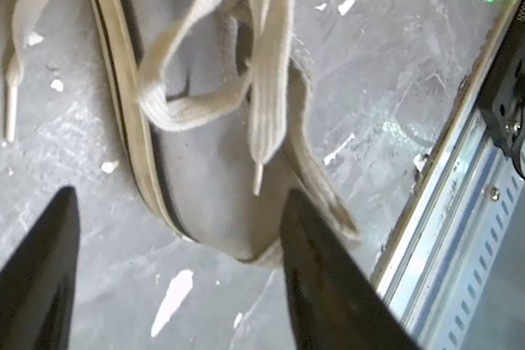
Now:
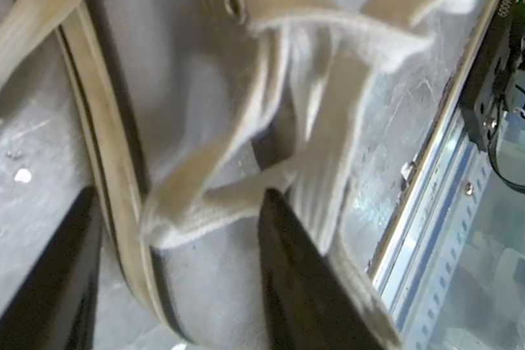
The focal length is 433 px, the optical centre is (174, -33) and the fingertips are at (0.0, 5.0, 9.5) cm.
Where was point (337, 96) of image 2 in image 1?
out of view
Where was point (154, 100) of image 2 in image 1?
[153, 16]
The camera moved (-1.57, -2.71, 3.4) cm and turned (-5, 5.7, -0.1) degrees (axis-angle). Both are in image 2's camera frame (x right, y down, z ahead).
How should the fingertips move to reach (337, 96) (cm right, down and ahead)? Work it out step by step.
Same point in image 1: out of view, so can't triangulate
Estimated depth ~ 8.2 cm
Right of the camera = (x - centre x) * depth / focal length = (337 - 174) * 8.2 / 433 = 3.1 cm
Down from the camera = (y - centre y) * depth / focal length = (96 - (-33)) * 8.2 / 433 = 2.4 cm
Offset = (right, down, depth) - fingertips = (3.1, 2.4, 8.2) - (0.0, 5.0, 9.5) = (3.1, -2.6, -1.3) cm
Between the fingers? no
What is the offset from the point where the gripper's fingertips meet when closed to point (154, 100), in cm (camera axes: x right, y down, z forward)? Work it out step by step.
Same point in image 1: (153, 16)
Lens distortion: small
With the camera's turn undone = (153, 16) rotated by (5, -5.7, 0.1) degrees = (110, -22)
Parallax in y = -22 - 100 = -122 px
Pixels from centre = -22 - (-33) = 11 px
Depth = (focal length * move down - pixels from centre * move ahead) / parallax = (433 * (-2.71) - 11 * 3.4) / (-122) = (-1173.43 - 37.4) / (-122) = -1210.83 / (-122) = 9.9 cm
Right of the camera ~ -0.5 cm
Down from the camera ~ 2.8 cm
Offset = (right, down, depth) - fingertips = (-0.5, 2.8, 9.9) - (0.0, 5.0, 9.5) = (-0.5, -2.2, 0.4) cm
Between the fingers? maybe
